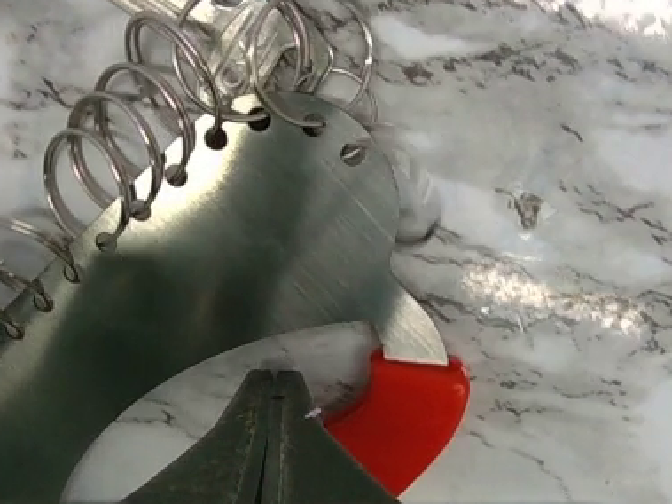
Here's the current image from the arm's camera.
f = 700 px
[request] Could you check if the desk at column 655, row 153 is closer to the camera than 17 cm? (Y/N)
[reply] Y
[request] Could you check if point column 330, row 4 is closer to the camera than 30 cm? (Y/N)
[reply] Y
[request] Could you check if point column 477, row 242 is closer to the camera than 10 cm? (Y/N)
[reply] N
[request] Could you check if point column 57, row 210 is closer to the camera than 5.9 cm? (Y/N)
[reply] N
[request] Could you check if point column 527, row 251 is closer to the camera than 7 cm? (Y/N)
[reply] N
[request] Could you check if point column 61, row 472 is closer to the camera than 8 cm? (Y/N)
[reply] N
